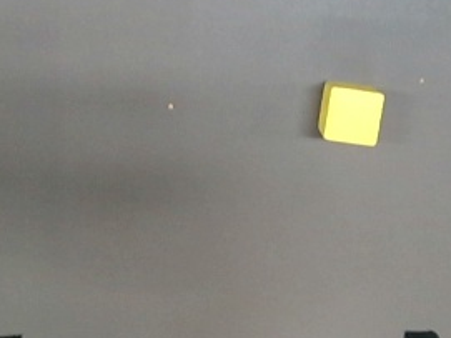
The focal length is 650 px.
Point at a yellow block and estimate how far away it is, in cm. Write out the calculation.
Position in the image: (350, 109)
Endpoints: (322, 109), (379, 119)
Apparent size = √((379 − 322)² + (119 − 109)²) = 58 px
Actual size ≈ 5.3 cm
Depth = focal length × actual size / apparent size = 650 × 5.3 / 58 = 59.4 cm
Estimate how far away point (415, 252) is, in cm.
66.4
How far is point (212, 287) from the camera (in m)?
0.670
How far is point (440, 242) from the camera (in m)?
0.662
